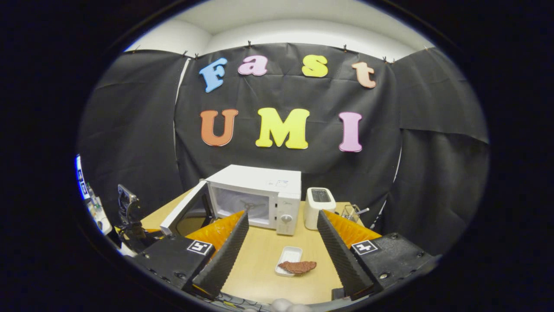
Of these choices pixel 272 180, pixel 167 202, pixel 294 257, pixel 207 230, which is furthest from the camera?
pixel 167 202

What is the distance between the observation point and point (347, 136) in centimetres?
85.3

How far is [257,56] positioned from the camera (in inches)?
31.44

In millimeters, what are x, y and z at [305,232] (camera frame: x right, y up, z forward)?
(126, -389, 556)

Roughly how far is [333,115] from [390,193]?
0.866 m

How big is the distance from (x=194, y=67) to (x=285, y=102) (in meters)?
0.910

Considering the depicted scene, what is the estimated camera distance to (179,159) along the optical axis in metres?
0.940

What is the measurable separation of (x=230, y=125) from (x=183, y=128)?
0.437m

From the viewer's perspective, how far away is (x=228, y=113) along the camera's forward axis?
0.900 m

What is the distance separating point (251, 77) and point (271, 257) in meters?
1.209

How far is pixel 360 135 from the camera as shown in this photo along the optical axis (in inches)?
32.68

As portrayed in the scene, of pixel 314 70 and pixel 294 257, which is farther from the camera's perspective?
pixel 314 70

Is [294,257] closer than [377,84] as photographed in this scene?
Yes

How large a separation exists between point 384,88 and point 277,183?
43.82 inches

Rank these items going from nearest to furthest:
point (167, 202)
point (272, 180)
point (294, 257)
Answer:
1. point (294, 257)
2. point (272, 180)
3. point (167, 202)

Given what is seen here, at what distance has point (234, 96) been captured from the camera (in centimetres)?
86.7

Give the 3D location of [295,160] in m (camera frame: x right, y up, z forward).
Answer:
(0.114, -0.012, 0.952)

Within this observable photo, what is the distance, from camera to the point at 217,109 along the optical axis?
89.6 cm

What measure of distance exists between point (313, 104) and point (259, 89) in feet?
1.313

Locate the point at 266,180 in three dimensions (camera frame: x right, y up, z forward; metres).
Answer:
(-0.054, -0.109, 0.611)

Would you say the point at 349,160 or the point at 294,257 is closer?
the point at 294,257

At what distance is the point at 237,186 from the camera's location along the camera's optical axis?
532 mm

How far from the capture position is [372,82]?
0.720 metres
